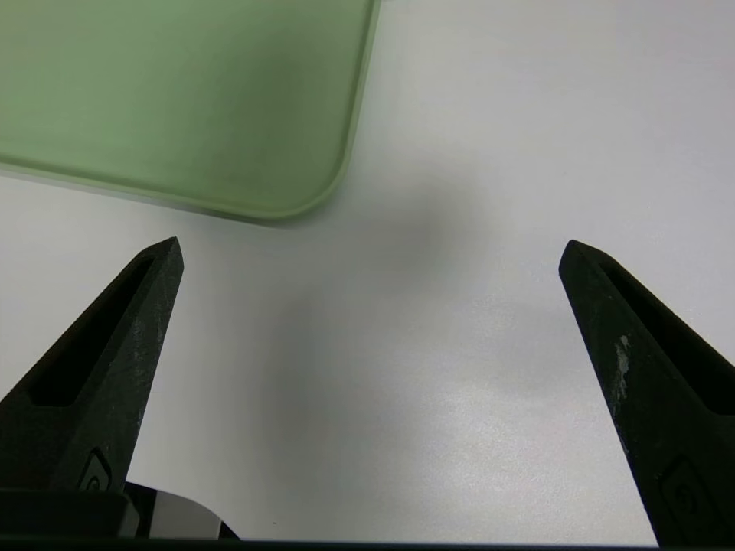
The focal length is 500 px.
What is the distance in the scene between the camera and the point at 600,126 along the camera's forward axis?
0.224 m

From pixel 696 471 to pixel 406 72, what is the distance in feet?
0.645

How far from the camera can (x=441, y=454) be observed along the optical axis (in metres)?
0.229

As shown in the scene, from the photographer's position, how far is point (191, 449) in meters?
0.236

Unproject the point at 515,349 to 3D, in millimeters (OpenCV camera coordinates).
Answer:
(65, 33, 227)

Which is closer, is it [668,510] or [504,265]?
[668,510]

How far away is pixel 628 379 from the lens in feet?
0.306

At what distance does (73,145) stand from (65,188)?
0.022 meters

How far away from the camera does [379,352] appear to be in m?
0.230

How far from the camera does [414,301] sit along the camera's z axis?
0.229 m

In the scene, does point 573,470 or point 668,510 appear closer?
point 668,510

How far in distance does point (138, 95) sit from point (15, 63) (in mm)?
70

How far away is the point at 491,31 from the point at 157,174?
6.59 inches

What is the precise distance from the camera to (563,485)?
22.6cm

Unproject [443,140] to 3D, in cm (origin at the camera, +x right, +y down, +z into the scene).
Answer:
(3.4, -6.1, 22.7)

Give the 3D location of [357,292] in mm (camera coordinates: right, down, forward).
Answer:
(-5, 8, 230)

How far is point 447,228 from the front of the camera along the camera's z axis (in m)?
0.227

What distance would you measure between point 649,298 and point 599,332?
1.2cm

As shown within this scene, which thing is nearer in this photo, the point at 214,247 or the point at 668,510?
the point at 668,510

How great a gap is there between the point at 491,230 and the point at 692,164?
0.088m

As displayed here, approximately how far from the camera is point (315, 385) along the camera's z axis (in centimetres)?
23.2
